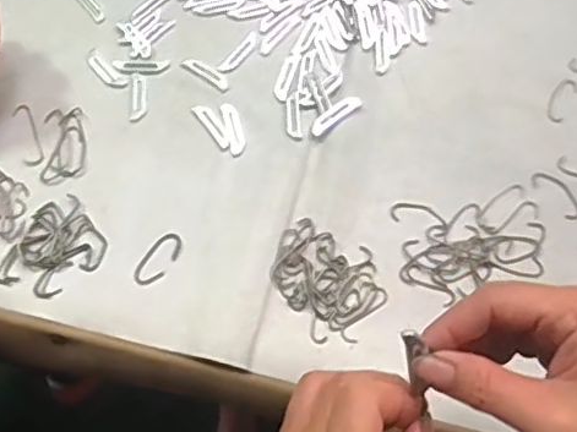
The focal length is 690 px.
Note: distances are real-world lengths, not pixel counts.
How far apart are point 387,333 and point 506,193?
0.12m

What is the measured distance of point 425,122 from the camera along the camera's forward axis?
487mm

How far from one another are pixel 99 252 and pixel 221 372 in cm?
11.3

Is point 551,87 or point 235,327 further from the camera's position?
point 551,87

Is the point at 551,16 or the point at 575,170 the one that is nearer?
the point at 575,170

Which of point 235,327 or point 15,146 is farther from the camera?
point 15,146

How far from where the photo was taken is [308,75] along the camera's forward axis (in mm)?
499

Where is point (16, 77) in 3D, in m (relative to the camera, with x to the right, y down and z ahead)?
(-0.200, -0.102, 0.502)

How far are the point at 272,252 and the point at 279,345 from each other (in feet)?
0.20

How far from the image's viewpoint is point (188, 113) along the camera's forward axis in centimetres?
49.0

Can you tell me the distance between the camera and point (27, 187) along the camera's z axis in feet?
1.55

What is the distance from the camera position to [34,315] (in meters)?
0.44

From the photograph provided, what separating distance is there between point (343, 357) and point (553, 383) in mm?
170

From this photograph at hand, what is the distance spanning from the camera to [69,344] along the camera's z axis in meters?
0.44

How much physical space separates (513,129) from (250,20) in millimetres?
211

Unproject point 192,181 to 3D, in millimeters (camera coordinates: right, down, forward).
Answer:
(-65, -24, 473)

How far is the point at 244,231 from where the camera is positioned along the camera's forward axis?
46.0 centimetres

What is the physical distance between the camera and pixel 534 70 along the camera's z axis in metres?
0.50

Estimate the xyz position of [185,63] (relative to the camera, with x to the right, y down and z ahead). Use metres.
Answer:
(-0.077, -0.114, 0.509)

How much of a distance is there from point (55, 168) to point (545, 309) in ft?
1.10

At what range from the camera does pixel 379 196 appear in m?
0.47
